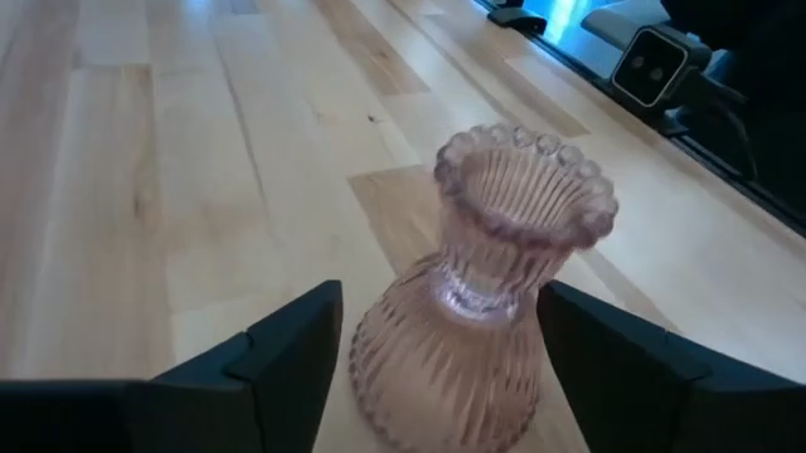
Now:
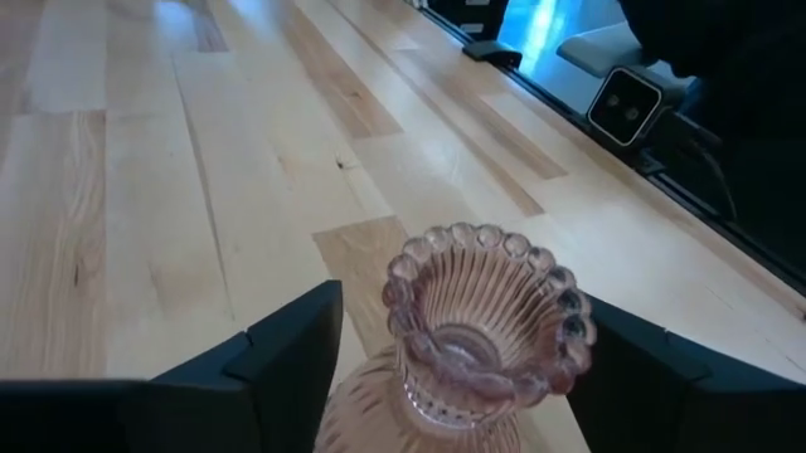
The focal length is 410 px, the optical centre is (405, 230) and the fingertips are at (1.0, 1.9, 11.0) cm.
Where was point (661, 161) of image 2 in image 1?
[684, 124]
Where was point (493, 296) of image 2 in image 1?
[526, 190]
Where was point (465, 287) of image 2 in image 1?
[501, 183]
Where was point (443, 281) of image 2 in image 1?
[482, 176]
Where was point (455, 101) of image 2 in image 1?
[480, 63]
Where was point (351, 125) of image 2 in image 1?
[380, 83]
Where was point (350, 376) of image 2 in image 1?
[381, 298]
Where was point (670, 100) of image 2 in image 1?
[696, 60]
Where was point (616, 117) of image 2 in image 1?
[640, 78]
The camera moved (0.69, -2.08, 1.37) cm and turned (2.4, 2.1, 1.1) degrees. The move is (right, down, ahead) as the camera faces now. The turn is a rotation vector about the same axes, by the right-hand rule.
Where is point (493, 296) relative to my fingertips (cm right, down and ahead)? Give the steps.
Match in image 1: (526, 190)
Lens distortion: small
Without the rotation = (526, 190) rotated by (-2.4, -2.1, -1.1) degrees = (509, 205)
Parallax in y = 205 - 296 = -91 px
Pixels from centre = 205 - 230 = -25 px
Depth = (focal length * move down - pixels from centre * move ahead) / parallax = (410 * (-2.08) - (-25) * 1.37) / (-91) = (-852.8 - (-34.25)) / (-91) = -818.55 / (-91) = 9.0 cm
Right of the camera = (x - centre x) * depth / focal length = (493 - 405) * 9.0 / 410 = 1.9 cm
Down from the camera = (y - centre y) * depth / focal length = (296 - 230) * 9.0 / 410 = 1.4 cm
Offset = (right, down, depth) - fingertips = (1.9, 1.4, 9.0) - (1.0, 1.9, 11.0) = (0.9, -0.5, -2.0) cm
Is that point where the fingertips would close? maybe
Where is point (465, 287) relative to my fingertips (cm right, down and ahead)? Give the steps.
Match in image 1: (501, 183)
Lens distortion: small
Without the rotation = (501, 183) rotated by (-2.4, -2.1, -1.1) degrees = (484, 199)
Parallax in y = 199 - 287 = -88 px
Pixels from centre = 199 - 230 = -31 px
Depth = (focal length * move down - pixels from centre * move ahead) / parallax = (410 * (-2.08) - (-31) * 1.37) / (-88) = (-852.8 - (-42.47)) / (-88) = -810.33 / (-88) = 9.2 cm
Right of the camera = (x - centre x) * depth / focal length = (465 - 405) * 9.2 / 410 = 1.3 cm
Down from the camera = (y - centre y) * depth / focal length = (287 - 230) * 9.2 / 410 = 1.3 cm
Offset = (right, down, depth) - fingertips = (1.3, 1.3, 9.2) - (1.0, 1.9, 11.0) = (0.3, -0.6, -1.8) cm
Is that point where the fingertips would close? maybe
